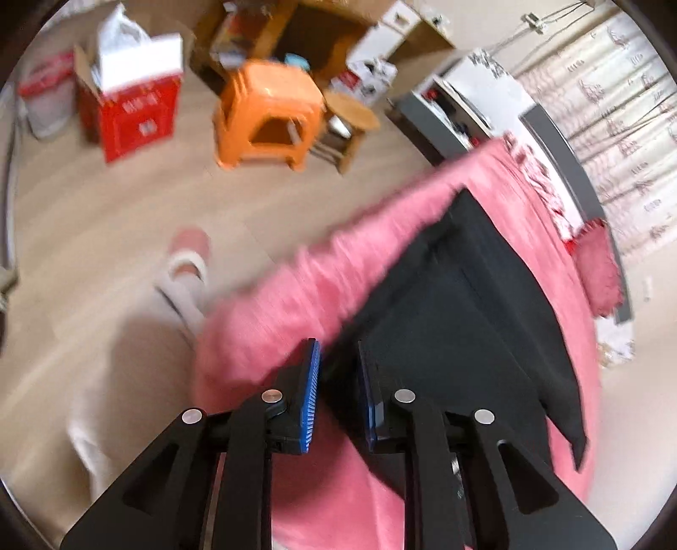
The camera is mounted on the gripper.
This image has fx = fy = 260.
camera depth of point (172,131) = 60cm
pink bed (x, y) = (322,275)
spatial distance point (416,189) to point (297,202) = 51cm
